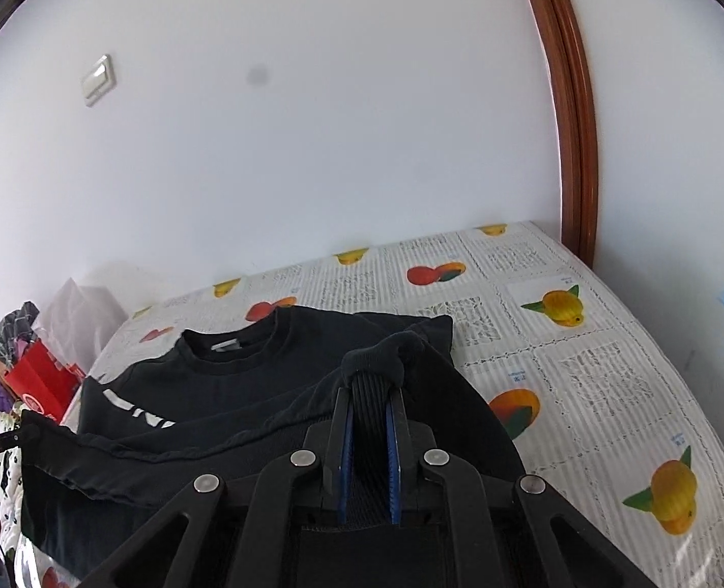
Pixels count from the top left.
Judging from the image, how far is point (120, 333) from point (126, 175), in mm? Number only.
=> 338
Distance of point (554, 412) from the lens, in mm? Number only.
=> 214
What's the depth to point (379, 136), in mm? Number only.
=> 455
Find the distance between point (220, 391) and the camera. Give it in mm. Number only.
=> 323
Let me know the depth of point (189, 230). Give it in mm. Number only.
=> 526
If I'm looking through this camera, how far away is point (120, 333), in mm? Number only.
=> 537
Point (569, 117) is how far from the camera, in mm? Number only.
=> 380
